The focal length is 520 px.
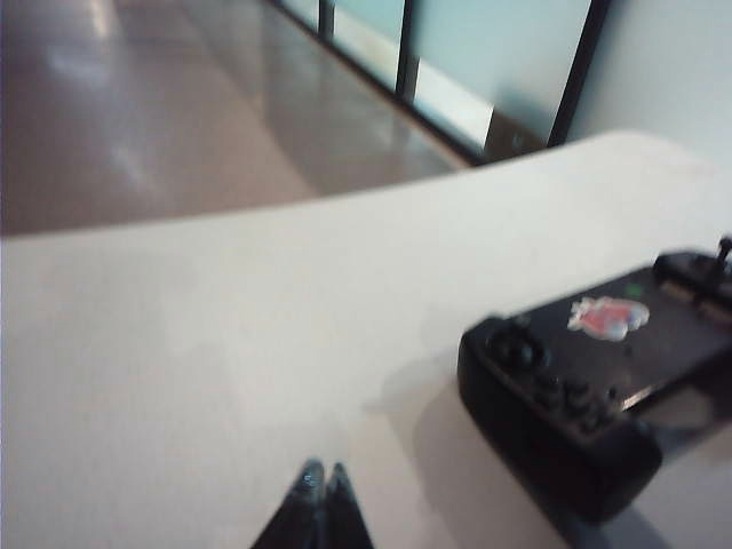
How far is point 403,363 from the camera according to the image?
30.1 cm

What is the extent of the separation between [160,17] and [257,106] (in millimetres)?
1610

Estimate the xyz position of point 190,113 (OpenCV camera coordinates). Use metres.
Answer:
(-0.838, -0.734, 2.360)

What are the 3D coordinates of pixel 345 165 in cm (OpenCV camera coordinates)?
(-12.0, -44.8, 210.1)

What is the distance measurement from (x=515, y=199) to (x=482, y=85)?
5.793 ft

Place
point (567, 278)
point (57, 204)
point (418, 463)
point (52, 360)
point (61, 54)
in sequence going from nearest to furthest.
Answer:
point (418, 463)
point (52, 360)
point (567, 278)
point (57, 204)
point (61, 54)

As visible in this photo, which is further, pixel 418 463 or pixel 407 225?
pixel 407 225

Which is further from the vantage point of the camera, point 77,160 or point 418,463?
point 77,160

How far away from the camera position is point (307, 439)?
257 mm

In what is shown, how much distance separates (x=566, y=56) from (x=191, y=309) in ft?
5.483

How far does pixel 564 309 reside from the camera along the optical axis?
303 mm

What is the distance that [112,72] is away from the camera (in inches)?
105.22

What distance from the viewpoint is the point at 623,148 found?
57.8 centimetres

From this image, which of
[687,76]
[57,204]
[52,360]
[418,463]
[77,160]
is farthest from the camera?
[77,160]

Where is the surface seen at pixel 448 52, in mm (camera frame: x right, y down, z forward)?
(311, -951, 2214)

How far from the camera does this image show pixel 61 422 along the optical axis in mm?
255

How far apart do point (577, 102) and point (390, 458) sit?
163.6 cm

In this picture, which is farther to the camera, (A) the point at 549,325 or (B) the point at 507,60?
(B) the point at 507,60

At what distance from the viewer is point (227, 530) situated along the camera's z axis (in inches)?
8.67

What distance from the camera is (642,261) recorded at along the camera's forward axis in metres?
0.404

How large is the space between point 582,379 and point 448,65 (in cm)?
221.7

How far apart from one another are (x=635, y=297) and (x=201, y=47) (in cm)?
331.8

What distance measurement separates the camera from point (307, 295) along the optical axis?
1.122 ft
